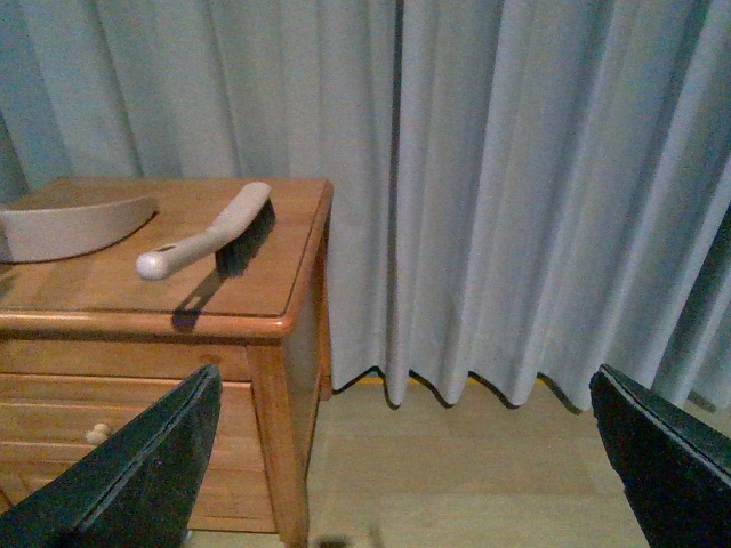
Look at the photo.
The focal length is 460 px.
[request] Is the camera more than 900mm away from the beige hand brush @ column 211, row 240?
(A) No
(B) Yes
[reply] A
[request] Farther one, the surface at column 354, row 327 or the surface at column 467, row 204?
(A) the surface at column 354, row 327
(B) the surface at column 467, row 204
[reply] A
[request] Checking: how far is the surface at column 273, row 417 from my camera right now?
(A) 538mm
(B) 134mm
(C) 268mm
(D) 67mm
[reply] A
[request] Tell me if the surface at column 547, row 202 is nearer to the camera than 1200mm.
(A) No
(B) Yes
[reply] B
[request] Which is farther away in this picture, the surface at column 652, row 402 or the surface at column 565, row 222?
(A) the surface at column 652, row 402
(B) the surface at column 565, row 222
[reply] B
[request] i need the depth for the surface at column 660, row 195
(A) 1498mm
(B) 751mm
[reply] B
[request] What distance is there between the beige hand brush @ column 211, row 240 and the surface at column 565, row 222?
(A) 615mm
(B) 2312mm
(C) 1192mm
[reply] A
